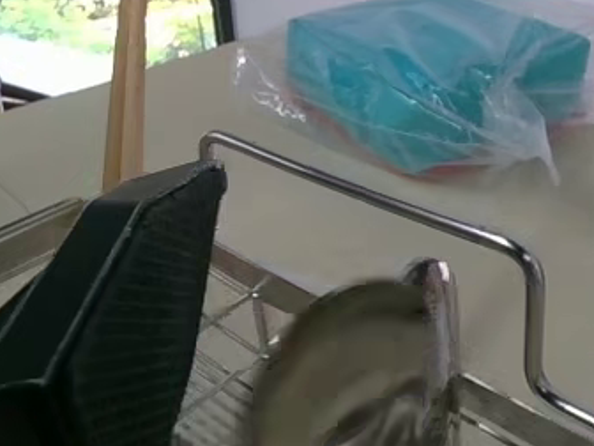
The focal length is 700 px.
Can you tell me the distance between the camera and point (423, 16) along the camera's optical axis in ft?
1.990

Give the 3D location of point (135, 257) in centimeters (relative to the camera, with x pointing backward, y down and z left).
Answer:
(-7.2, 0.3, 1.6)

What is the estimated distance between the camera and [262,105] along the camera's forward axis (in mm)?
658

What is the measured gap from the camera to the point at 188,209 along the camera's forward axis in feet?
0.285

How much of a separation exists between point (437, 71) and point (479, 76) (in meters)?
0.033

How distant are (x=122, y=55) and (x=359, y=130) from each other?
336 millimetres

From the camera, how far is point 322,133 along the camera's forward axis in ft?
1.959

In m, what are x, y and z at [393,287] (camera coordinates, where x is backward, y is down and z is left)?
(-0.137, 0.012, -0.019)

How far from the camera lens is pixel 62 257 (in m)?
0.071

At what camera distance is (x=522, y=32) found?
543mm

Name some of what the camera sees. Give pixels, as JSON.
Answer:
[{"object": "spoon", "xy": [340, 400]}]

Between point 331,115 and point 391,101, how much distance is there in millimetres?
87

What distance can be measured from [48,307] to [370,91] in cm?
47.3

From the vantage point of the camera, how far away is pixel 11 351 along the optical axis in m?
0.063

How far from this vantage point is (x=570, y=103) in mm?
547
